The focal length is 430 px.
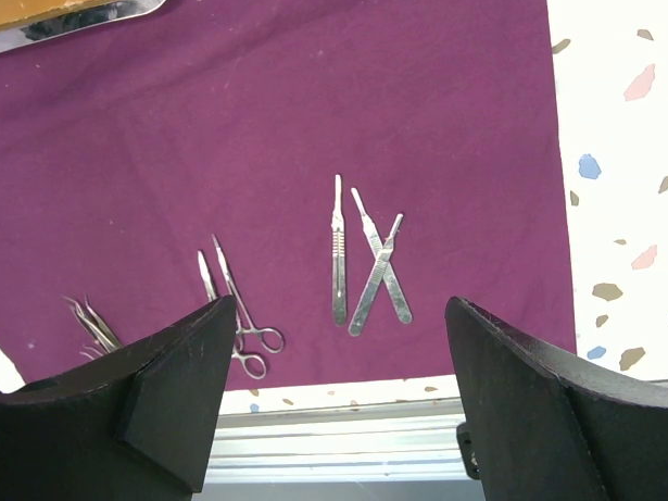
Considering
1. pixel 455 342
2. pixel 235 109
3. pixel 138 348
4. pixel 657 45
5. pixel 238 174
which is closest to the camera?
pixel 138 348

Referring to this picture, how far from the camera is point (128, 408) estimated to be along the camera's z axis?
0.251 feet

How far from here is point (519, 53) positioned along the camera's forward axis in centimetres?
25.4

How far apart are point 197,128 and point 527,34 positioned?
0.23 m

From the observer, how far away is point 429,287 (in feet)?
1.11

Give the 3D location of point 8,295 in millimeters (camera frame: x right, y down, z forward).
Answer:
(-345, 47, 455)

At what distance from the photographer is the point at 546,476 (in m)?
0.07

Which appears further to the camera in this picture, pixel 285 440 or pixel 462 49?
pixel 285 440

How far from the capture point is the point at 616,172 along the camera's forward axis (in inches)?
10.66

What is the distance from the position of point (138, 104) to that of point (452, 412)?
1.226 ft

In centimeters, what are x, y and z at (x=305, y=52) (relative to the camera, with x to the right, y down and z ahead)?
(-1.8, -12.9, 28.1)

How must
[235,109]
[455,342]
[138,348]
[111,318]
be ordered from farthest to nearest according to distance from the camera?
[111,318] → [235,109] → [455,342] → [138,348]

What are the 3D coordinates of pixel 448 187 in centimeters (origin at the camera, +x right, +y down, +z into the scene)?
(8.0, -4.4, 30.0)

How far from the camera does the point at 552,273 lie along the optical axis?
31.1 cm

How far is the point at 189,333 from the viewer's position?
107 mm

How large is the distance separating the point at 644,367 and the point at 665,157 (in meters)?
0.17

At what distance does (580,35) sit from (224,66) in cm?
22.5

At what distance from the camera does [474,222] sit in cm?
30.7

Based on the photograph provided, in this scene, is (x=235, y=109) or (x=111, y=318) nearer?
(x=235, y=109)

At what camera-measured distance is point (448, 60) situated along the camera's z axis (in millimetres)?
264

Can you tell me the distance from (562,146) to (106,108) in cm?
32.9

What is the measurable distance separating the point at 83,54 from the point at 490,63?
286 millimetres

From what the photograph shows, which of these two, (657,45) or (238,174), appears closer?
(657,45)
